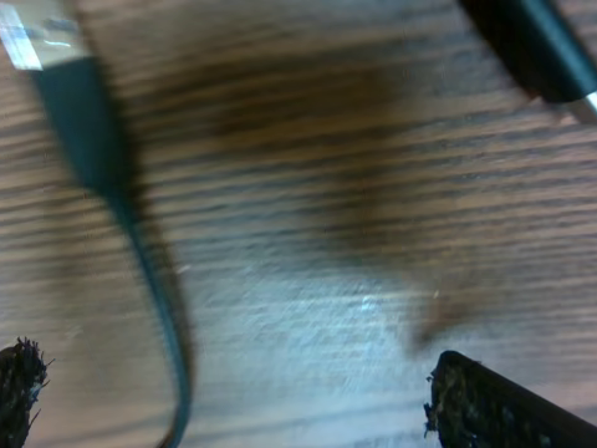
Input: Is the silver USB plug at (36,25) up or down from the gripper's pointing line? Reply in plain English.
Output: In gripper coordinates, the vertical direction toward the silver USB plug at (36,25) is up.
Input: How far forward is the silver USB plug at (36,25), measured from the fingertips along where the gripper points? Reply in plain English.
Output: Along the tool axis, the silver USB plug at (36,25) sits beyond the tool tip by 1.0 inches.
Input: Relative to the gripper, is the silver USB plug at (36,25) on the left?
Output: yes
